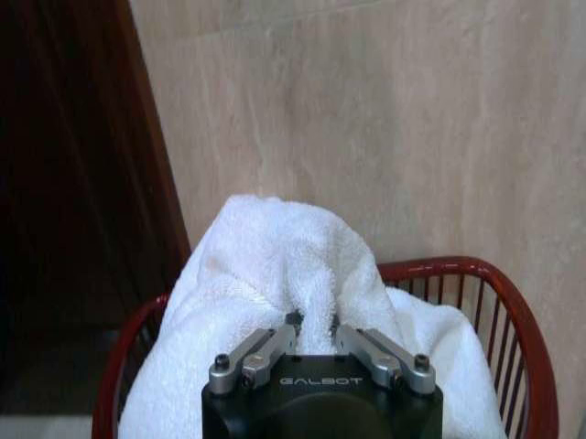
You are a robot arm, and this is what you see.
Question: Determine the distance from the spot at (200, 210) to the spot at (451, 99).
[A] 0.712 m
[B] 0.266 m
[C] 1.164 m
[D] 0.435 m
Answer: [B]

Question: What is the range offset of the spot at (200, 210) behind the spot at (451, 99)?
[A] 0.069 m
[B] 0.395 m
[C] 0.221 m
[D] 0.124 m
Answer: [A]

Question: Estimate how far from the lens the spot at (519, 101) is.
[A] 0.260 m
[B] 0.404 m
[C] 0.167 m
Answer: [A]

